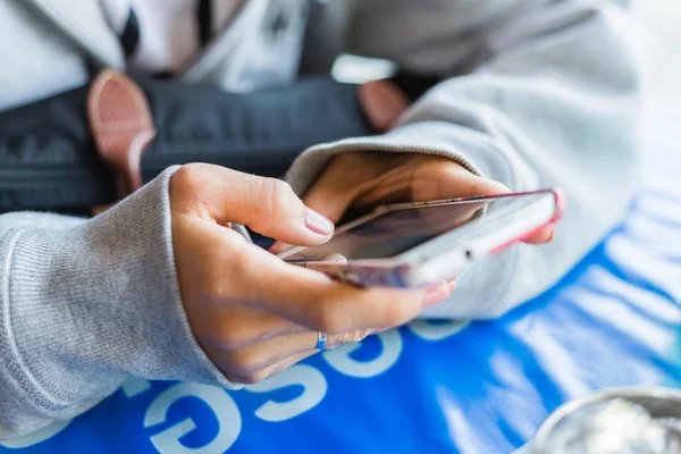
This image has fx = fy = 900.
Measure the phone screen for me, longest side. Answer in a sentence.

The physical length of the phone screen comes to roughly 12.3cm.

